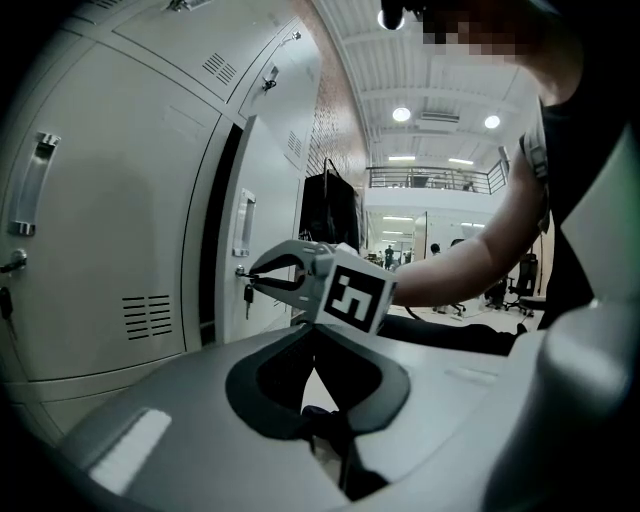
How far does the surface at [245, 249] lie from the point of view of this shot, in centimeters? 26 cm.
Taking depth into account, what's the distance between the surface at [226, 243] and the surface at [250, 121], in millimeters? 243 mm.
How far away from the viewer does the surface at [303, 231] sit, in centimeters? 98 cm.
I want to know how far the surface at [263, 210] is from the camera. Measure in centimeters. 30 cm.
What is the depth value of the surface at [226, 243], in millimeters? 215 mm.
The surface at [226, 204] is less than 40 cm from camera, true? Yes.
